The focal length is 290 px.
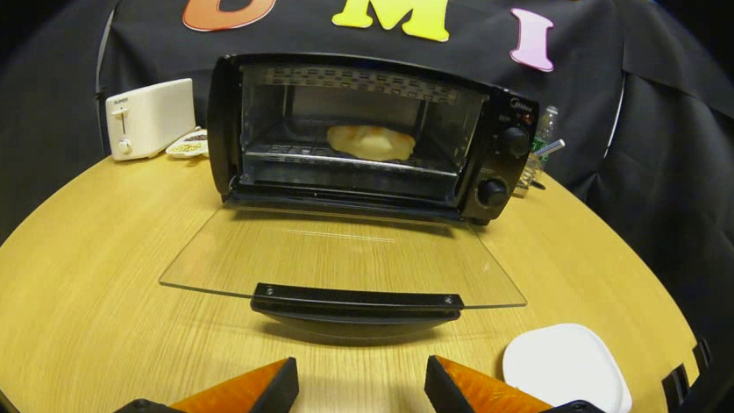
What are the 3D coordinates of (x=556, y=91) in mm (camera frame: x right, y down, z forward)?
(576, -439, 660)

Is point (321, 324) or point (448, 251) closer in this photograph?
point (321, 324)

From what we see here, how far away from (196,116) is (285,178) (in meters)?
0.553

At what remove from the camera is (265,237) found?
266 millimetres

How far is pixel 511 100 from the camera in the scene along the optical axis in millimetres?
239

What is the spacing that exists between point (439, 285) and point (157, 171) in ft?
1.537

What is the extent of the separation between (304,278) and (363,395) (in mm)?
119

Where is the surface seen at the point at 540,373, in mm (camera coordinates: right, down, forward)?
(131, 133, 142)

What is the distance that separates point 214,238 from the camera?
0.252 metres

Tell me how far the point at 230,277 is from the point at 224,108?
18.5 cm

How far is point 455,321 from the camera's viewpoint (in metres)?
0.195

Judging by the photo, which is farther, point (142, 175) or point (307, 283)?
point (142, 175)

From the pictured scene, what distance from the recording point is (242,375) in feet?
0.325

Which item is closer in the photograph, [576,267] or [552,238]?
[576,267]

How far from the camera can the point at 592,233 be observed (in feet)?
1.225

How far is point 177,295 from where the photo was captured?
17.9cm

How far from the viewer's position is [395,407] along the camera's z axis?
125 mm
